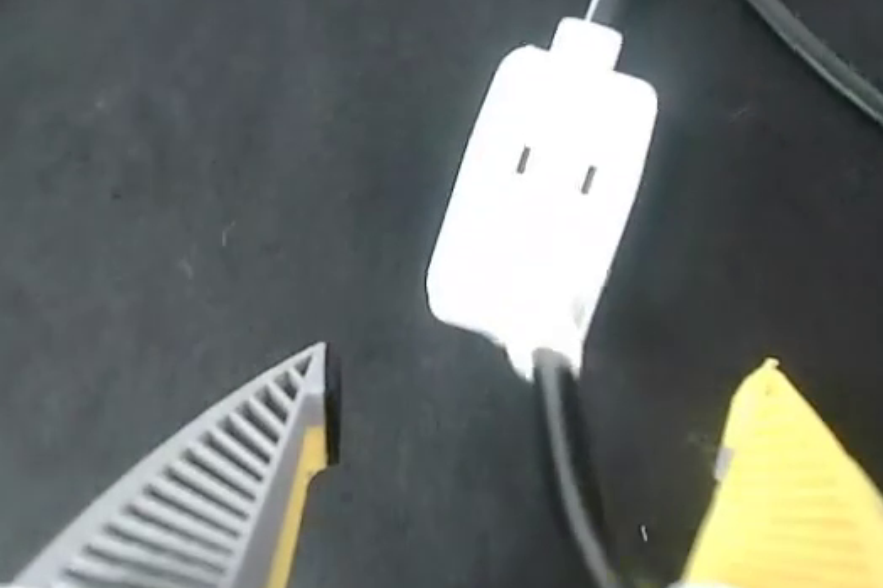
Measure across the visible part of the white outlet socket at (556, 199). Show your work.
Real size: about 2.9 cm
Opposite edges: (461, 168), (626, 222)
Apparent size = sqrt((626 - 461)^2 + (222 - 168)^2) = 174 px
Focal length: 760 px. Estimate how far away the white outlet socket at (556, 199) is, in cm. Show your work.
Distance = focal length * real size / apparent size = 760 * 2.9 / 174 = 12.7 cm
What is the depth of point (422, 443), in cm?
15.9
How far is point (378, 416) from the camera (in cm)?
15.9
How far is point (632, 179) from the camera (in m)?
0.129
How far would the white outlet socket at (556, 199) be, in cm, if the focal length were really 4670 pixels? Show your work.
Distance = focal length * real size / apparent size = 4670 * 2.9 / 174 = 77.8 cm
